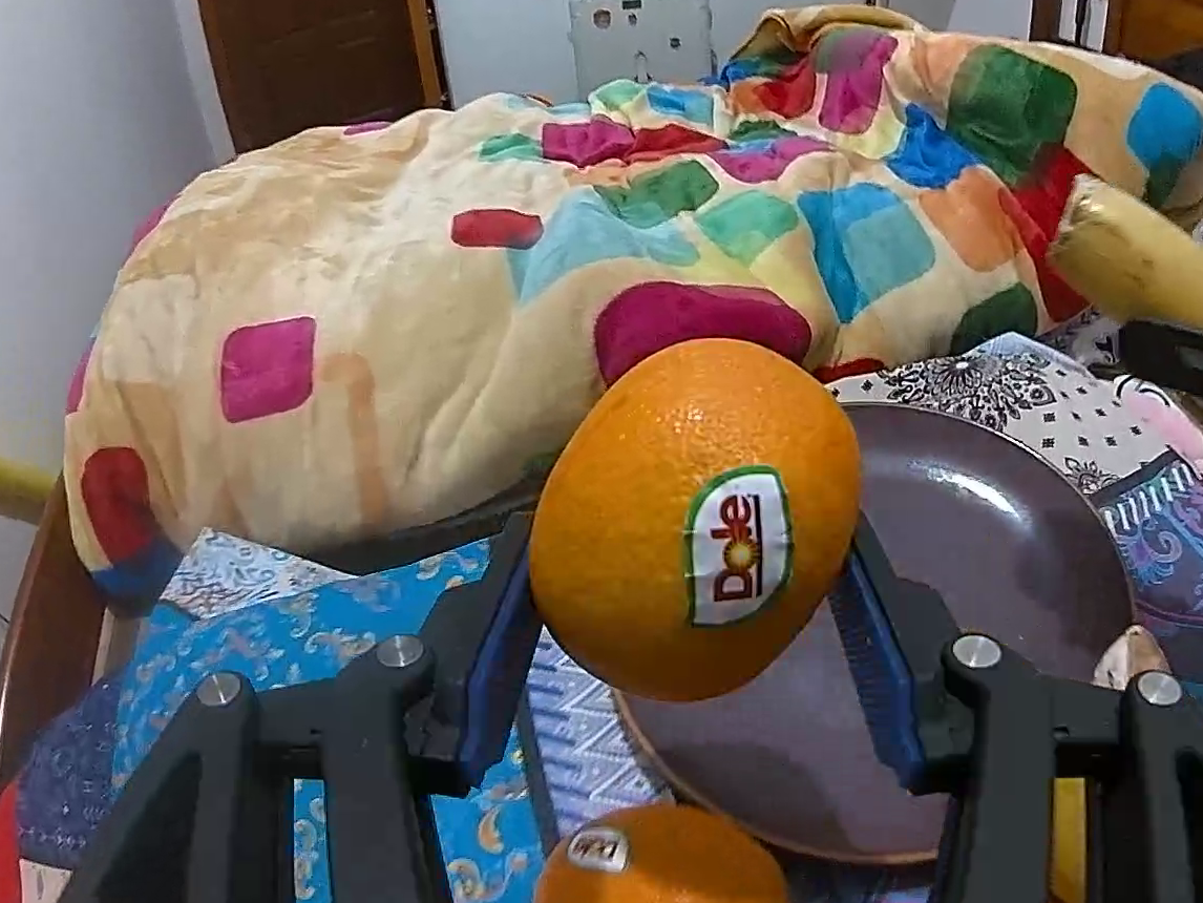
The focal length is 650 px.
Query: What's the minimum gripper opening that fits around the orange @ [698, 517]?
Result: The orange @ [698, 517]: about 1.7 inches.
Query: i need the depth for the dark purple plate @ [983, 525]
Result: About 9.3 inches.
Query: Compute the norm of the vector from the orange @ [698, 517] to the rumpled blanket @ [585, 233].
Result: The distance is about 16.7 inches.
Query: Which object, the rumpled blanket @ [585, 233] or the orange @ [698, 517], has more distance to the camera?
Result: the rumpled blanket
